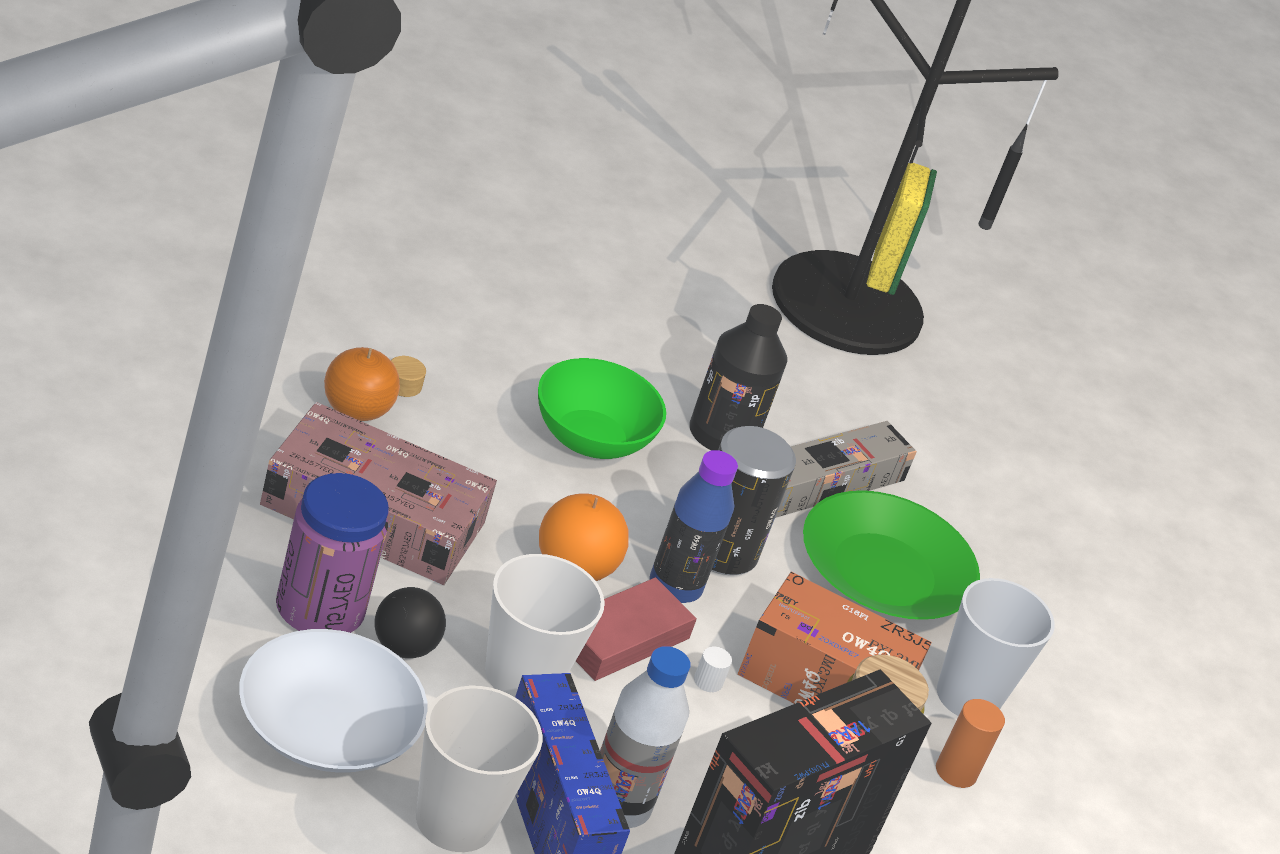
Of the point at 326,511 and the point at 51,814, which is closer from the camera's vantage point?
the point at 51,814

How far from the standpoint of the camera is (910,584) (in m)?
2.257

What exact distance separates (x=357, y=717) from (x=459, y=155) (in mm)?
809

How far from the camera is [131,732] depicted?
5.329 ft

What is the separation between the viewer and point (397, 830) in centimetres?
189.6

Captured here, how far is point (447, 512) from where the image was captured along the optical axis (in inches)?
82.72

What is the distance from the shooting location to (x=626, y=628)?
82.20 inches

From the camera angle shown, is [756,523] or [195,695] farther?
[756,523]

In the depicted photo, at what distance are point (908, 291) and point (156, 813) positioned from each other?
1.153m

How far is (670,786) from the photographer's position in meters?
2.001

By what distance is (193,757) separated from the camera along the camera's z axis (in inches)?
74.79

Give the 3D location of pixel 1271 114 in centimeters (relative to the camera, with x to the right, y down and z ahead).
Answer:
(77.4, -38.3, 311.8)

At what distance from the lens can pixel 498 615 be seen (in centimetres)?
198.2

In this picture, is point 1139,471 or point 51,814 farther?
point 1139,471

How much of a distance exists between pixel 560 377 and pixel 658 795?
0.493 meters

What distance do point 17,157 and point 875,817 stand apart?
1070 millimetres

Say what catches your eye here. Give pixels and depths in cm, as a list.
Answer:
- box (819, 641): 207.4 cm
- sponge (901, 228): 227.1 cm

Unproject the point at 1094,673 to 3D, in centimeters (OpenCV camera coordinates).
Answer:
(39.9, 21.7, 223.4)
